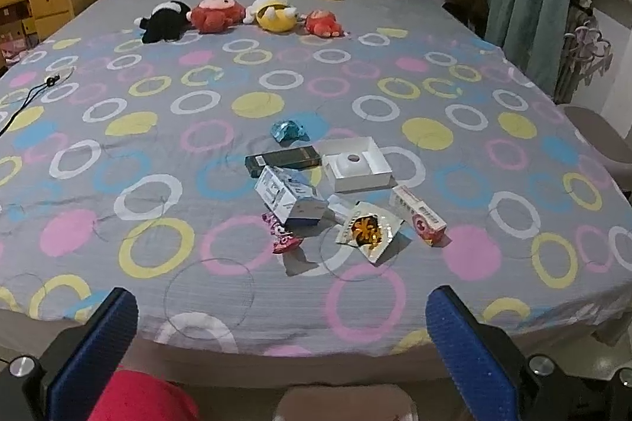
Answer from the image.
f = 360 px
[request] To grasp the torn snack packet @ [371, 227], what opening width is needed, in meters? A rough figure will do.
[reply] about 0.07 m
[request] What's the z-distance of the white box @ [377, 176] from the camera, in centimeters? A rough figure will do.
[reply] about 55 cm
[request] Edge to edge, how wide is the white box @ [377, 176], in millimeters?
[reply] about 105 mm
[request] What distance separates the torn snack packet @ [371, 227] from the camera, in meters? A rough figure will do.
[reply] about 0.47 m
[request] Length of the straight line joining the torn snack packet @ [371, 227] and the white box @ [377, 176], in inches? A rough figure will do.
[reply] about 4 in
